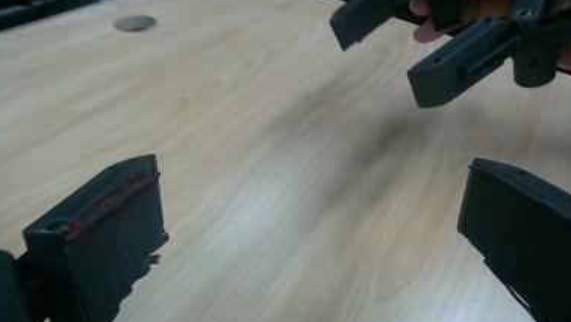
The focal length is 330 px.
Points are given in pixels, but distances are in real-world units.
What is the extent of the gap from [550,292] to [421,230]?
0.16 metres

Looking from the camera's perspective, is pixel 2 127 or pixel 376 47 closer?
pixel 2 127

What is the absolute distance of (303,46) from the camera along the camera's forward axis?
0.39 meters

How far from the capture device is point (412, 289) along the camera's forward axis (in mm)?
190

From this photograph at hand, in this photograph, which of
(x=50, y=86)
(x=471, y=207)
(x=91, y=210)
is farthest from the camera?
(x=50, y=86)

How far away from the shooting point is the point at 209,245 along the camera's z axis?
0.660 ft

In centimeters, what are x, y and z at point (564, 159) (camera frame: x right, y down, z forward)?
(23.2, -0.1, 27.5)

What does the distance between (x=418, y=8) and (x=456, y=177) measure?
12.8 cm

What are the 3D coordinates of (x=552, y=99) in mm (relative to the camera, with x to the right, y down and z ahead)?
(274, -64, 339)

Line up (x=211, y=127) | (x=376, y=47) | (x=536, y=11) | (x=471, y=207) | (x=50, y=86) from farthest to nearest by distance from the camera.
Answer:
(x=376, y=47) → (x=50, y=86) → (x=211, y=127) → (x=536, y=11) → (x=471, y=207)

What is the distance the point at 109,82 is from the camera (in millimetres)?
314

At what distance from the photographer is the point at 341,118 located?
0.30m

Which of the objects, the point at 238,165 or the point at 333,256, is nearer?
the point at 333,256

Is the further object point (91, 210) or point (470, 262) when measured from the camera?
point (470, 262)

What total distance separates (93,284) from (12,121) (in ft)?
0.93

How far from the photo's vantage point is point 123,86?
31.0 cm

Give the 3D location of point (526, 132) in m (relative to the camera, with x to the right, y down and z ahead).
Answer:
(0.217, -0.026, 0.298)

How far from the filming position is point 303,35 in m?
0.41

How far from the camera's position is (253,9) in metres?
0.45

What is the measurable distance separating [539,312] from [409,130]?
0.24 m

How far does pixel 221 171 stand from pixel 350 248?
10.7 cm

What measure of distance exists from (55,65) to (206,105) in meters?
0.17

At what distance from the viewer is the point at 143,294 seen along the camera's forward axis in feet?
0.58
